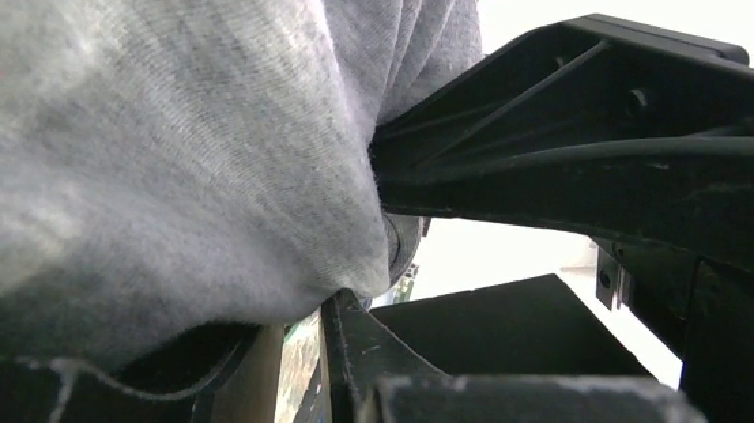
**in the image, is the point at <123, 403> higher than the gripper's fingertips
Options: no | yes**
no

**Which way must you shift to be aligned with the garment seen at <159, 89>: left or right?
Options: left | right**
left

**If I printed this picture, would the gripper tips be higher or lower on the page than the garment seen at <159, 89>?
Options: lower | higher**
lower

